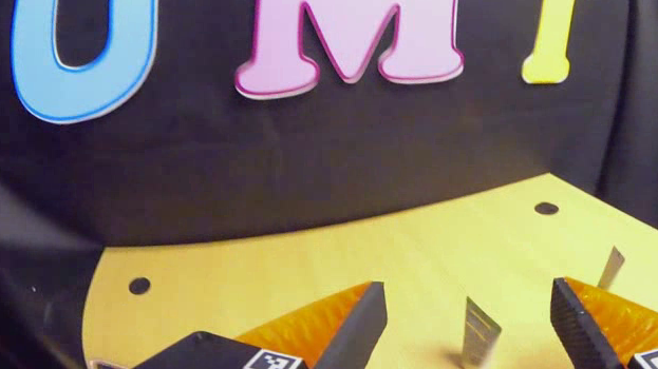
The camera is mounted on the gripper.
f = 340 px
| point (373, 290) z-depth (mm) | 138 |
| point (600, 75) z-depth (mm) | 508 |
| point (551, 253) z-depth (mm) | 454 |
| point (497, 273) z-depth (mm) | 450 |
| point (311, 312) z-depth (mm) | 124 |
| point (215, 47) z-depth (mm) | 439 |
